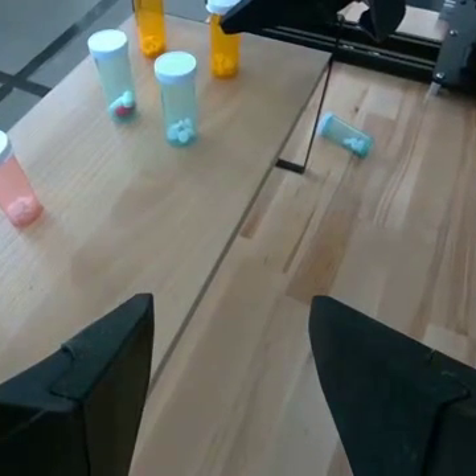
Holding the orange vial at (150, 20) still, which way must the gripper be shifted, right or left as the camera sees it, to end up at the orange vial? left
If the image were flipped top to bottom before planning, on which side, right or left, would the orange vial appear? left
